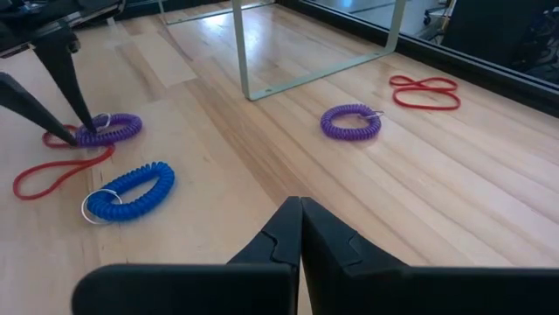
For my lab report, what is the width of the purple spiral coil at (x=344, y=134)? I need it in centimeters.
5.3
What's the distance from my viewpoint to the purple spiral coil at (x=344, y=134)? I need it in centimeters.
24.5
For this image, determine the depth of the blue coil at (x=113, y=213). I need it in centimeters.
18.4
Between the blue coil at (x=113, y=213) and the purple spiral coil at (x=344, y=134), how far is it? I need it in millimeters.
185
